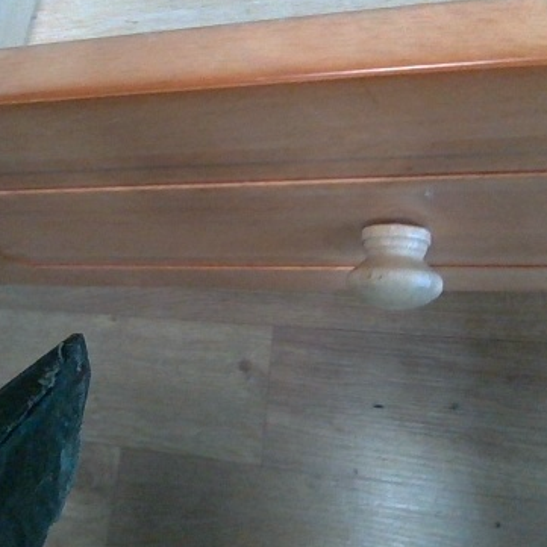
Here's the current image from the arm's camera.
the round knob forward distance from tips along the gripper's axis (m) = 0.04
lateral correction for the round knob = right
